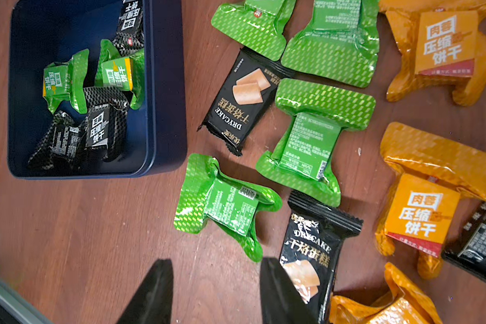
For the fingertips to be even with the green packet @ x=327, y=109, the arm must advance 12 centimeters.
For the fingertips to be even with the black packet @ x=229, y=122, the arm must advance 14 centimeters.
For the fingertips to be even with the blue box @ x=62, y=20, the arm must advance 30 centimeters.
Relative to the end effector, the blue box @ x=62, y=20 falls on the left.
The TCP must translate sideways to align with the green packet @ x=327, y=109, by 8 centimeters to the right.
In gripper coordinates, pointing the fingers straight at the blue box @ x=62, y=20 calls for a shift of 21 centimeters to the left and 5 centimeters up.
